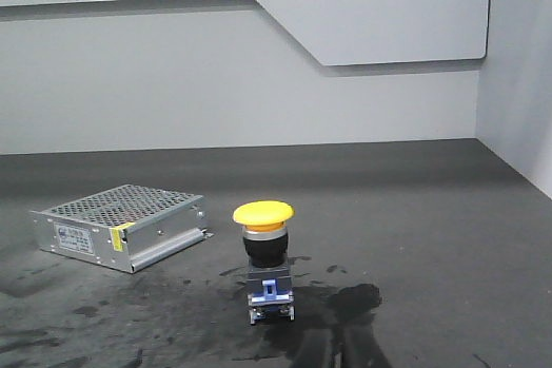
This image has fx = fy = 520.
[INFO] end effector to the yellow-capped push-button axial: 21.5 centimeters
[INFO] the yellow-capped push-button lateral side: left
